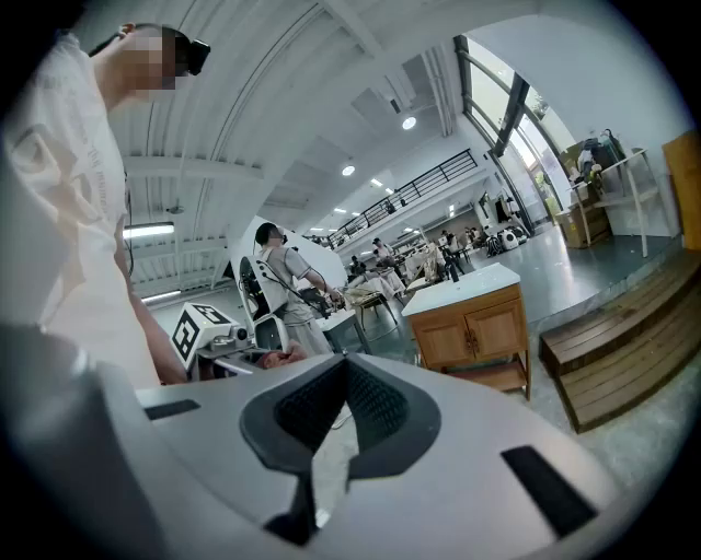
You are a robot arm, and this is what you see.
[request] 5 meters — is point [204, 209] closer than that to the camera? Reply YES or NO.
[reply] YES
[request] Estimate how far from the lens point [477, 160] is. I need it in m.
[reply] 4.20
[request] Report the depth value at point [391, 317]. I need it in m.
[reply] 2.45
